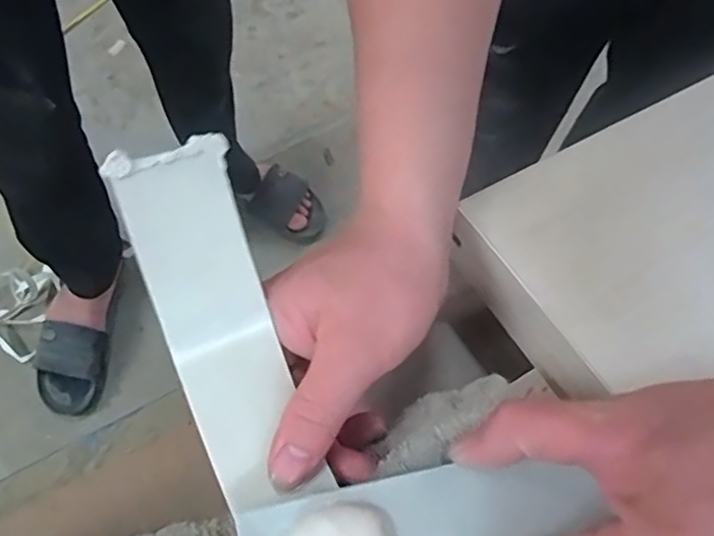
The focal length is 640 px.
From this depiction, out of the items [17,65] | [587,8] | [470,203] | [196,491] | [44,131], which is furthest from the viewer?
[44,131]

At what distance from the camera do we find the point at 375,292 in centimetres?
25.9

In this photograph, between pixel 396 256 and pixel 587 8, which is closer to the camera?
pixel 396 256

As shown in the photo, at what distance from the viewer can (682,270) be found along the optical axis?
322 millimetres

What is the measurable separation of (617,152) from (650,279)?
0.245 ft

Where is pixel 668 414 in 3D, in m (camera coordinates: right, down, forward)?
(0.104, 0.049, 0.222)

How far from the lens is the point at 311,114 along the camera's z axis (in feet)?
4.566

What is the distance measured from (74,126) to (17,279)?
1.525ft

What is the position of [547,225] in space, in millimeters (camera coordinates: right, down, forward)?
(94, -21, 325)

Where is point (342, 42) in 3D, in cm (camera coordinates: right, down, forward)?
(-3.5, -51.0, 145.2)

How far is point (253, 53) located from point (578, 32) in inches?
41.42

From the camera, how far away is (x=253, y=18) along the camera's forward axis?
1457mm

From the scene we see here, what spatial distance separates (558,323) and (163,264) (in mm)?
179

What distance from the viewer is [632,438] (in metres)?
0.221

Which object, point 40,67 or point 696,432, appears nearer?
point 696,432

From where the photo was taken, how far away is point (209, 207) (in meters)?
0.258

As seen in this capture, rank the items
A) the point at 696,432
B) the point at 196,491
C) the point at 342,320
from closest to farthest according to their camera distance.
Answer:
the point at 696,432 → the point at 342,320 → the point at 196,491

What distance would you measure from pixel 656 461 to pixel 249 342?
0.153 meters

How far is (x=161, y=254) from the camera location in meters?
0.252

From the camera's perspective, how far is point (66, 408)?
966 millimetres

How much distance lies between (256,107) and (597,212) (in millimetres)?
1131

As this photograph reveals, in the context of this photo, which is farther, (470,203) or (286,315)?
(470,203)

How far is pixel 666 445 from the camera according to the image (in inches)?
8.34
